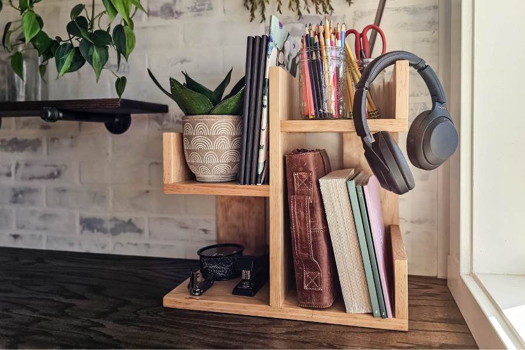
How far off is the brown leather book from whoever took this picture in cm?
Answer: 92.8
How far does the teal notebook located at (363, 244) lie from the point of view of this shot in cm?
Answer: 90.9
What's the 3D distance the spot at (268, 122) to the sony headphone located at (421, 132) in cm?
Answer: 24.7
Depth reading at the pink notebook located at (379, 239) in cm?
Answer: 93.0
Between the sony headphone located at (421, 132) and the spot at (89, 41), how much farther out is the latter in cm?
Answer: 22.9
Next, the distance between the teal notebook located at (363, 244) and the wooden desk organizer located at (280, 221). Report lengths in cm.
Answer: 13.5
